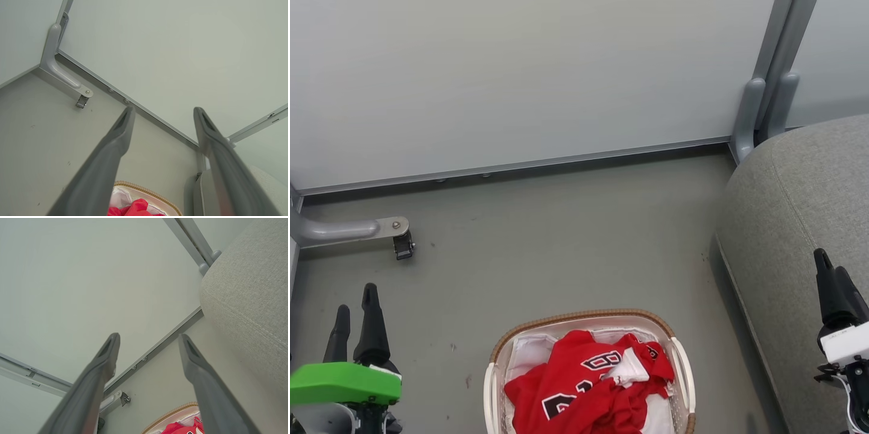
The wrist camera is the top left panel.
Report the depth value at the spot at <252, 11>. Reply in plain English. I'd estimate 413 mm.
Report the depth value at the clothing at <136, 208>. Reply in plain English. I'd estimate 394 mm.
Report the depth value at the spot at <256, 17>. Reply in plain English. I'd estimate 421 mm.
Report the depth value at the spot at <124, 46>. Reply in plain English. I'd estimate 578 mm.
Report the depth value at the spot at <9, 33>. Reply in plain English. I'd estimate 337 mm.
Report the depth value at the spot at <91, 170>. Reply in plain English. I'd estimate 66 mm.
